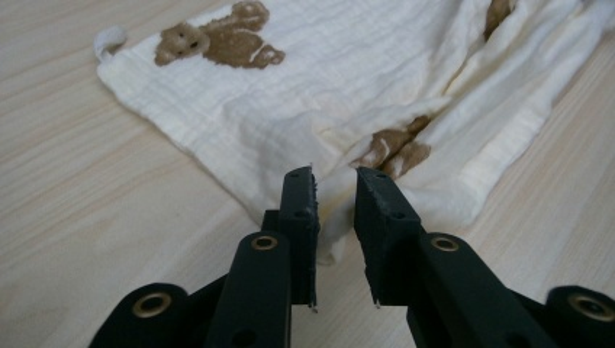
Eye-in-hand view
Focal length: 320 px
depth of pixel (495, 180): 6 inches
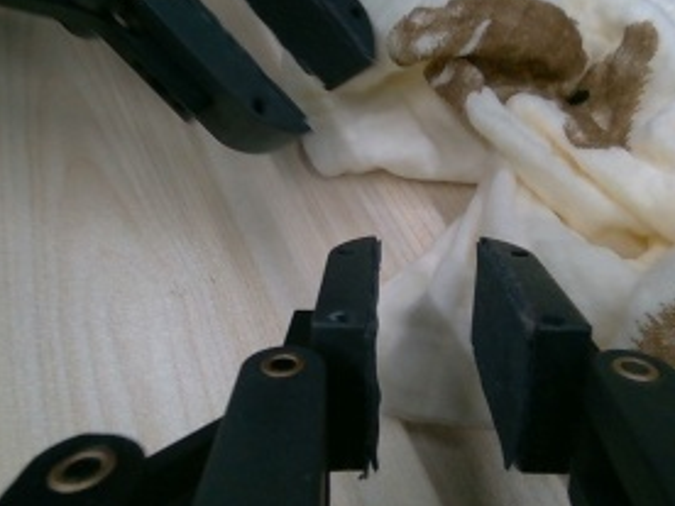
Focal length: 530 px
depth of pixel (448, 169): 5 inches
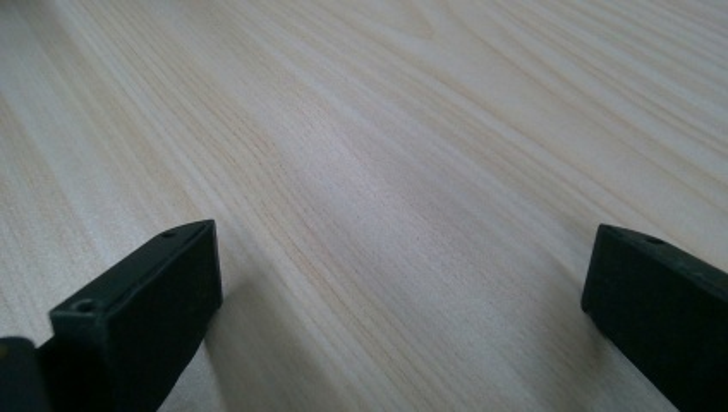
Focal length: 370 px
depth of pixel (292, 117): 5 inches
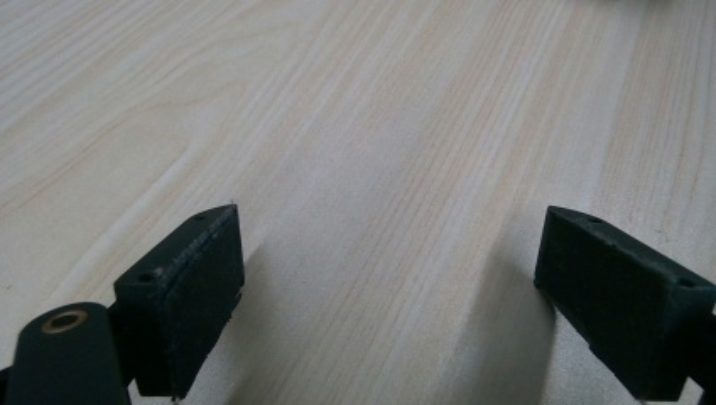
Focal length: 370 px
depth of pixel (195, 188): 5 inches
